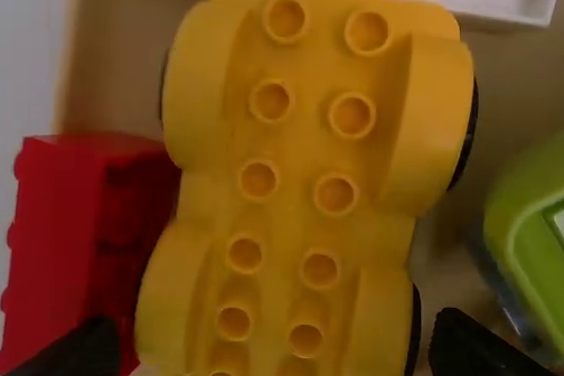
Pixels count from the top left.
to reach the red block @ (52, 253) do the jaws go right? no
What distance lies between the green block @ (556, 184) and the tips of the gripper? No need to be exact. My estimate: 0.06 metres.
